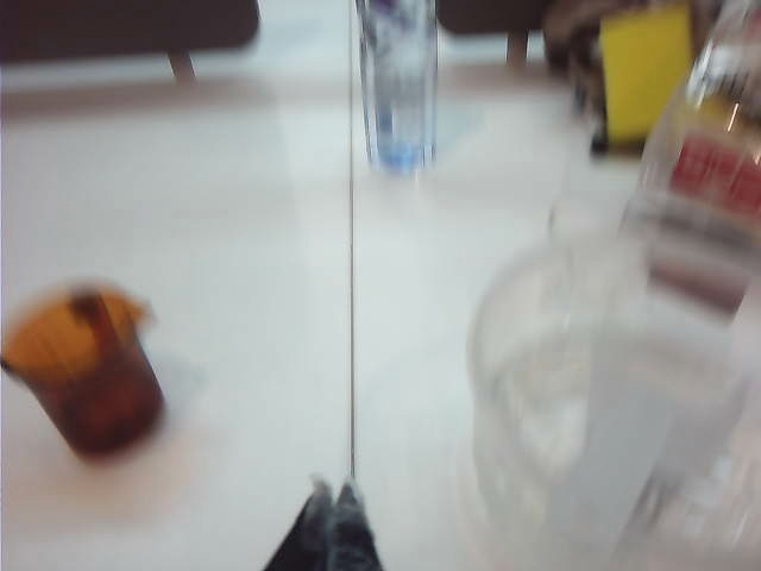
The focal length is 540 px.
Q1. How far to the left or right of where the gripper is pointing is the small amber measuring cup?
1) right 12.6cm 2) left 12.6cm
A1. 2

